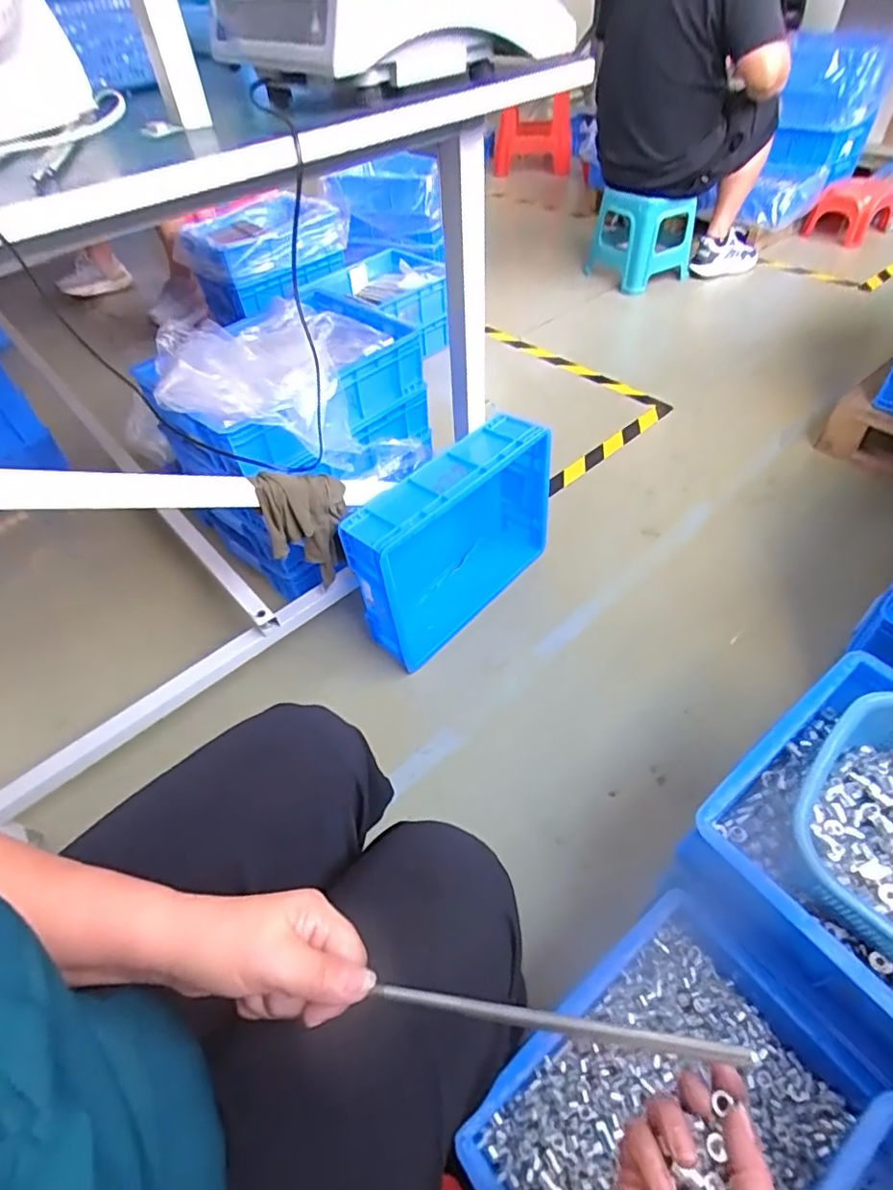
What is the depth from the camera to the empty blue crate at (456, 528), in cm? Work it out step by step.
Opposite edges: (363, 608), (550, 435)
Real size across the view ≈ 45.6 cm
Size in the image = √((550 − 363)² + (608 − 435)²) = 255 px
Focal length ≈ 560 px
Distance from the camera = focal length × real size ÷ size in the image = 560 × 45.6 ÷ 255 = 100.1 cm
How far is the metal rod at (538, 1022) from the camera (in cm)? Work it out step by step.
Opposite edges: (371, 993), (754, 1060)
Real size across the view ≈ 19.9 cm
Size in the image = √((754 − 371)² + (1060 − 993)²) = 389 px
Distance from the camera = focal length × real size ÷ size in the image = 560 × 19.9 ÷ 389 = 28.6 cm
